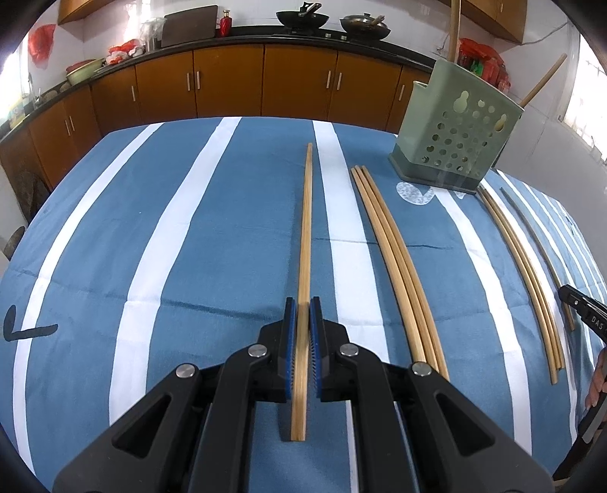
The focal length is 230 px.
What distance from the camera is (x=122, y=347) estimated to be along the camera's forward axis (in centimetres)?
9.5

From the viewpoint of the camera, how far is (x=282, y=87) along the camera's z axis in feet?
3.429

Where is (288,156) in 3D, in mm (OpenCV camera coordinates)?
(-15, -95, 234)

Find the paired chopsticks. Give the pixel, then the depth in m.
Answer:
[305,235], 0.159 m

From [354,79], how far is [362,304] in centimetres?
132.0

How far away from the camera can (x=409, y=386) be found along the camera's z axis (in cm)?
6.0

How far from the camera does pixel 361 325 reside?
128 millimetres

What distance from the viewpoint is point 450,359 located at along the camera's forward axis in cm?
11.5

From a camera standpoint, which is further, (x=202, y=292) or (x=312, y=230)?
(x=312, y=230)

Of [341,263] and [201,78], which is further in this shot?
[201,78]

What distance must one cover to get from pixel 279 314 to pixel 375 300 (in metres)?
0.060

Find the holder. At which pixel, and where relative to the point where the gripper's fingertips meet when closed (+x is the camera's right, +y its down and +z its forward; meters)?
[455,144], offset (0.166, -0.145, 0.065)

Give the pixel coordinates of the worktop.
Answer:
(213, 243)

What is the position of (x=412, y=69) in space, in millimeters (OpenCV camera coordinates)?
(626, -1013, 940)

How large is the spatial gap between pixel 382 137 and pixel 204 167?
0.246 meters

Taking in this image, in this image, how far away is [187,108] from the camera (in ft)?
3.443

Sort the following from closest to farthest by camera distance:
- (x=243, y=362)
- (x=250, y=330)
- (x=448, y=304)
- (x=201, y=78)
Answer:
(x=243, y=362)
(x=250, y=330)
(x=448, y=304)
(x=201, y=78)

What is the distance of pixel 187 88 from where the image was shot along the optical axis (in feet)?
3.124

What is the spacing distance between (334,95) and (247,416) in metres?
1.387

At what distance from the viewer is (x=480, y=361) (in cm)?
11.2
